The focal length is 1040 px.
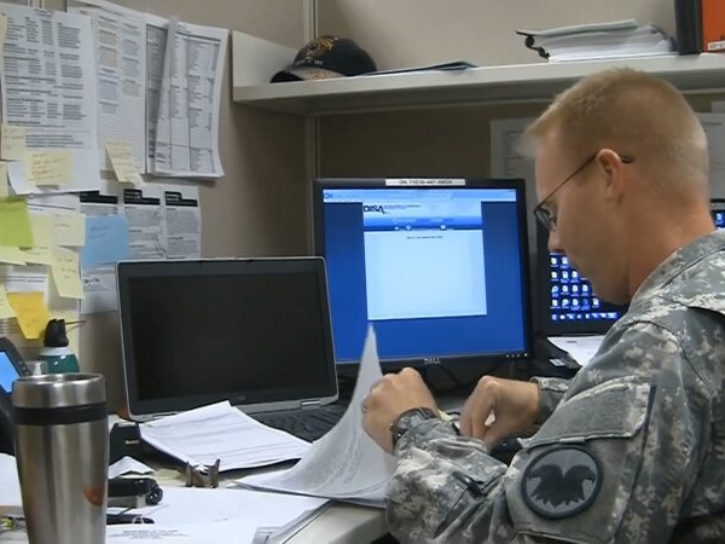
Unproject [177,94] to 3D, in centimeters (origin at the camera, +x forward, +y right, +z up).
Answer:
(185, -33, 31)

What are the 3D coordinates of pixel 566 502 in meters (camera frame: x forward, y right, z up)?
(0.94, 0.19, -0.21)

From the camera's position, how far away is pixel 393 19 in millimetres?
2171

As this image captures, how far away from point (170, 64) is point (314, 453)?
0.85 m

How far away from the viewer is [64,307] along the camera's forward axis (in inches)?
63.5

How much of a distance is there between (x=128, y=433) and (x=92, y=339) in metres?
0.30

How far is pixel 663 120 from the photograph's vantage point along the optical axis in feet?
3.68

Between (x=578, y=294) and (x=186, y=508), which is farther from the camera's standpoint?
(x=578, y=294)

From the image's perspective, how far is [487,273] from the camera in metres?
1.93

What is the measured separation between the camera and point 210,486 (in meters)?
1.31

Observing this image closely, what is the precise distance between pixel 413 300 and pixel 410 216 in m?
0.15

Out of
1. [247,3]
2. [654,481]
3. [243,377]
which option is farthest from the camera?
[247,3]

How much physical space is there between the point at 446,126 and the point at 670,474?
134 cm

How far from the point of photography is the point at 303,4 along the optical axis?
7.36 feet

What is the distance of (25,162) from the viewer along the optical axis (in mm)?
1534

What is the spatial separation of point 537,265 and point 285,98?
1.92 feet

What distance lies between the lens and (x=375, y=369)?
133 cm

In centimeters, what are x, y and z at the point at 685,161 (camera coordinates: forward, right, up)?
(112, 35, 12)

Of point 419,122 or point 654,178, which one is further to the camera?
point 419,122

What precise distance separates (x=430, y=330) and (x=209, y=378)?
0.43 meters

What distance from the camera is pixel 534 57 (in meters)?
2.04

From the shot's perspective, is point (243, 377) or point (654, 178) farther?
point (243, 377)

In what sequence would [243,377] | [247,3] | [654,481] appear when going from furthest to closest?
[247,3], [243,377], [654,481]
